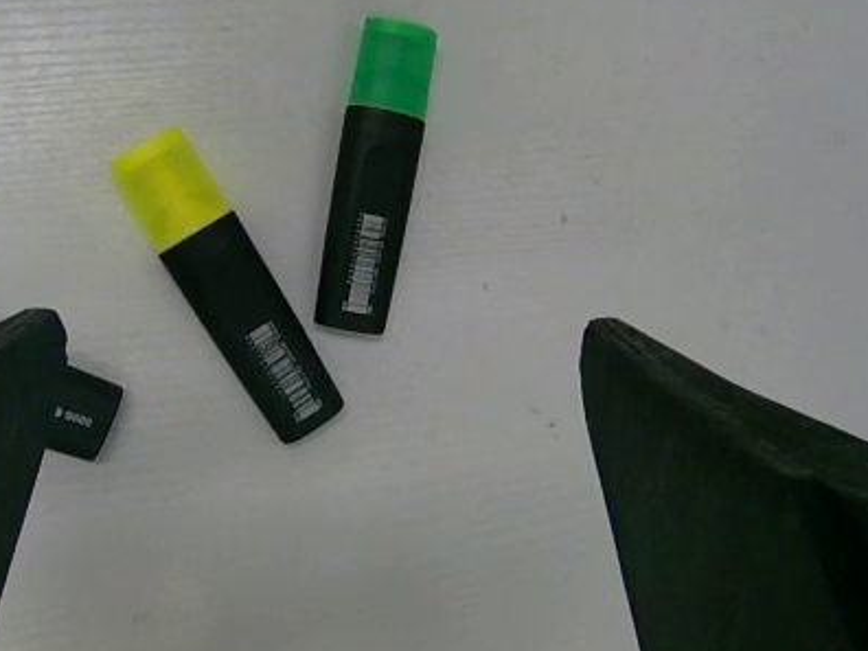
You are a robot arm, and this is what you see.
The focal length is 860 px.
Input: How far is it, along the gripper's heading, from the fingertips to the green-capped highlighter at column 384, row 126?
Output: 0.123 m along the approach axis.
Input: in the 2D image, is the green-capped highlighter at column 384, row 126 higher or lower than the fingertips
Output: The green-capped highlighter at column 384, row 126 is higher in the 2D image.
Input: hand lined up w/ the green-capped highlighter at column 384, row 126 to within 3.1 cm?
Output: Nope
